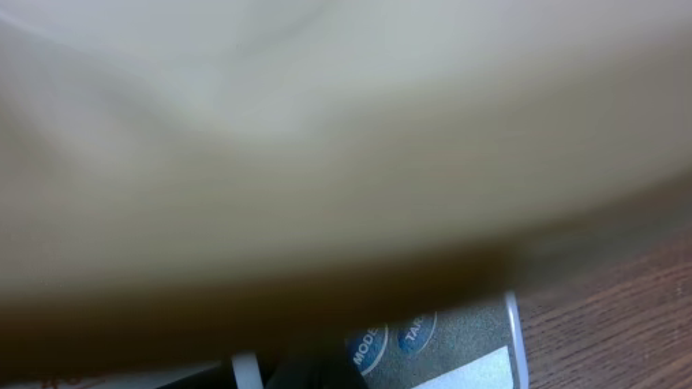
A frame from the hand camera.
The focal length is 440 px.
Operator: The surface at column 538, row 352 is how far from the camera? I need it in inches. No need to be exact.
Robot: about 6 inches
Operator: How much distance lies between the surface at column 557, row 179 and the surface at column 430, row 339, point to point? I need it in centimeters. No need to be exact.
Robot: about 9 centimeters
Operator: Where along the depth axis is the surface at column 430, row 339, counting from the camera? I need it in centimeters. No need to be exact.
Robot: about 11 centimeters
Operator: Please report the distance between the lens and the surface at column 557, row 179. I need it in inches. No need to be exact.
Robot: about 6 inches
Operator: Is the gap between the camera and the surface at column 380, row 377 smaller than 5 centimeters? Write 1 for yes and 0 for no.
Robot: 0
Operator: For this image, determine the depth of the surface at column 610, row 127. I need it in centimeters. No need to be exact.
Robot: about 18 centimeters
